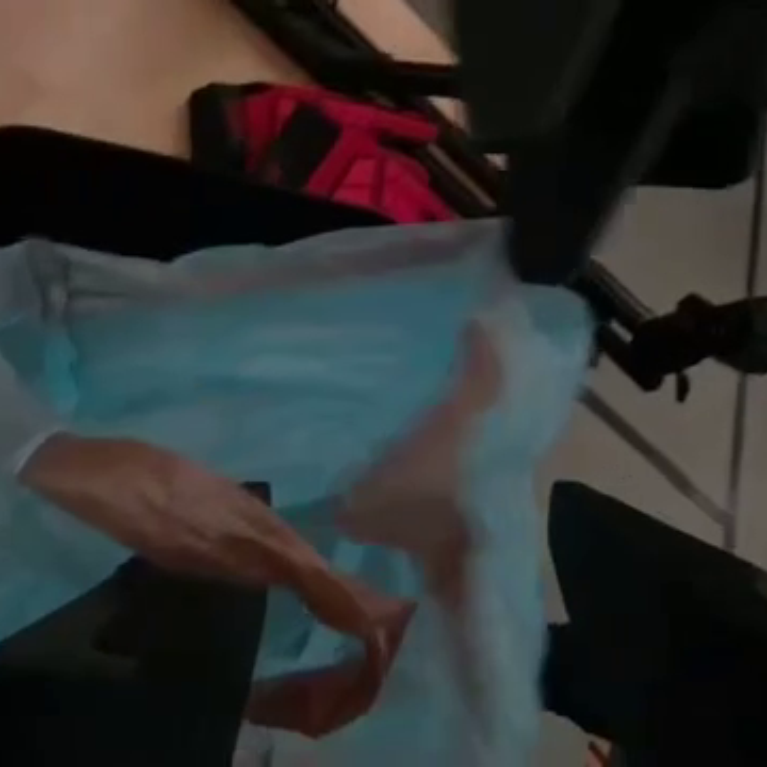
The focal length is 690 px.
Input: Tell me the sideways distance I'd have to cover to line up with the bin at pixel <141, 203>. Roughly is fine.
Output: 4 inches to the left
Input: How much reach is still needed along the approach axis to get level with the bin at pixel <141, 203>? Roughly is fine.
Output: 7 inches
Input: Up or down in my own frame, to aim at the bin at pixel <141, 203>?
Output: Up
